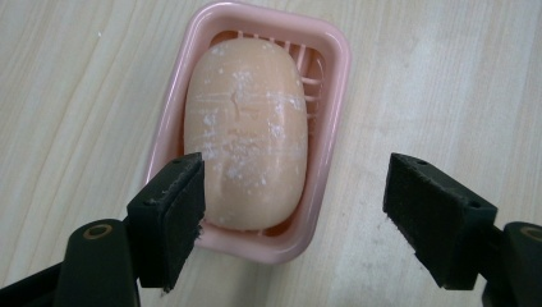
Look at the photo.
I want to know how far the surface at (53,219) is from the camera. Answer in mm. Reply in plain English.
The camera sees the surface at (53,219) at a depth of 162 mm.
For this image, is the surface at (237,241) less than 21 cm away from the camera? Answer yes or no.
Yes
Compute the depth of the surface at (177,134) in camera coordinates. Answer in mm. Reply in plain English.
The camera is separated from the surface at (177,134) by 139 mm.
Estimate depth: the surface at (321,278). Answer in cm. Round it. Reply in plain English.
The surface at (321,278) has a depth from the camera of 16 cm.
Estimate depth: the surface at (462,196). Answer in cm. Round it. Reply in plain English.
In this image, the depth of the surface at (462,196) is roughly 7 cm.
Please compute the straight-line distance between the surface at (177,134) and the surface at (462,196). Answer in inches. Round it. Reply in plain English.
distance from the surface at (177,134) to the surface at (462,196) is roughly 5 in
